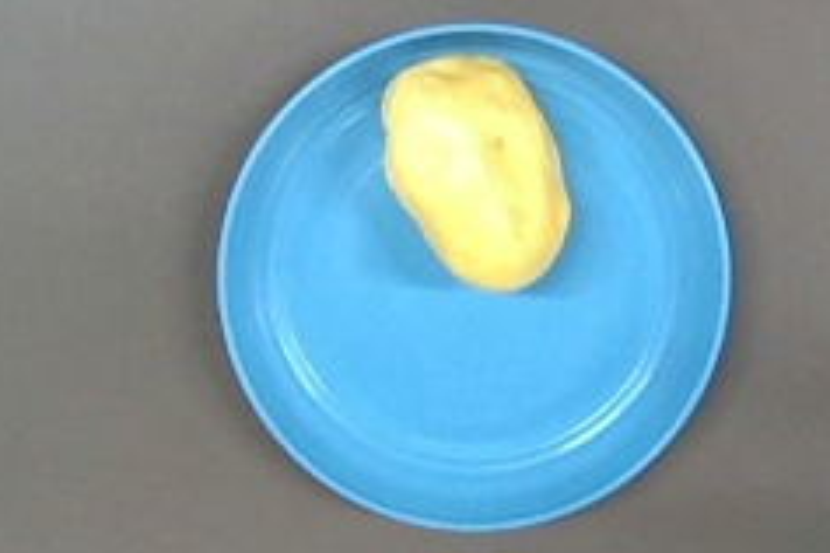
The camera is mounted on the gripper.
Which word should not go in the gap of 'in real life, the potato is ___ than the plate seen at <453, 407>', smaller or bigger?
Options: smaller | bigger
bigger
If told to leave out the narrower object, which of the potato or the plate seen at <453, 407> would you keep?
Options: the plate | the potato
the plate
